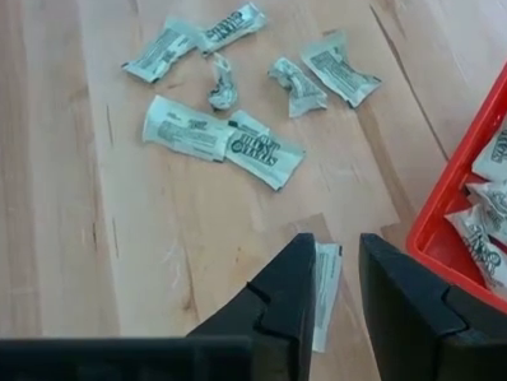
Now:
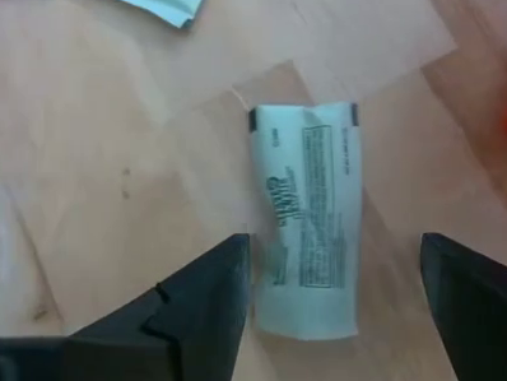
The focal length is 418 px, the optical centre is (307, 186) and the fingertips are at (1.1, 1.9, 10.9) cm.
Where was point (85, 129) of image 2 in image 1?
[225, 227]
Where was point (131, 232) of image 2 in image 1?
[236, 277]
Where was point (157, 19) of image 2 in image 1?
[266, 184]
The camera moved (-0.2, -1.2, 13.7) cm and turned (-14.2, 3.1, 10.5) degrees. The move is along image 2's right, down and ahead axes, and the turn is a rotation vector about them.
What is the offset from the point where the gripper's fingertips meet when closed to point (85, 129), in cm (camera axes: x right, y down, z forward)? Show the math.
In image 1: (225, 227)
Lens distortion: small
Without the rotation = (225, 227) rotated by (14.2, -3.1, -10.5) degrees = (200, 140)
Disparity in x = 200 − 85 = 115 px
Pixels from centre = 200 − 307 = -107 px
Depth = (focal length × move right − pixels from centre × move ahead) / disparity = (418 × (-0.2) − (-107) × 13.7) / 115 = (-83.6 − (-1465.9)) / 115 = 1382.3 / 115 = 12.0 cm
Right of the camera = (x − centre x) × depth / focal length = (85 − 307) × 12.0 / 418 = -6.4 cm
Down from the camera = (y − centre y) × depth / focal length = (129 − 186) × 12.0 / 418 = -1.6 cm
From the fingertips = (right, down, depth) − fingertips = (-6.4, -1.6, 12.0) − (1.1, 1.9, 10.9) = (-7.5, -3.5, 1.1) cm
Between the fingers? no
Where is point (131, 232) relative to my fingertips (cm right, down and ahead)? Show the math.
In image 1: (236, 277)
Lens distortion: small
Without the rotation = (236, 277) rotated by (14.2, -3.1, -10.5) degrees = (223, 186)
Disparity in x = 223 − 131 = 92 px
Pixels from centre = 223 − 307 = -84 px
Depth = (focal length × move right − pixels from centre × move ahead) / disparity = (418 × (-0.2) − (-84) × 13.7) / 92 = (-83.6 − (-1150.8)) / 92 = 1067.2 / 92 = 11.6 cm
Right of the camera = (x − centre x) × depth / focal length = (131 − 307) × 11.6 / 418 = -4.9 cm
Down from the camera = (y − centre y) × depth / focal length = (232 − 186) × 11.6 / 418 = 1.3 cm
From the fingertips = (right, down, depth) − fingertips = (-4.9, 1.3, 11.6) − (1.1, 1.9, 10.9) = (-6.0, -0.6, 0.7) cm
Between the fingers? no
